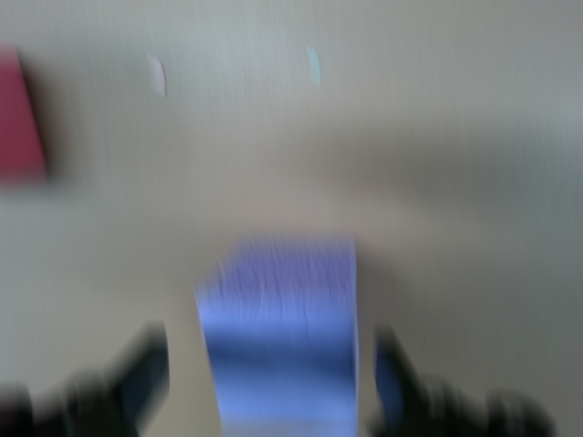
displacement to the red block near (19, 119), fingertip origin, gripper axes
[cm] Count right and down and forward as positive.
[-13.2, -11.4, 2.7]
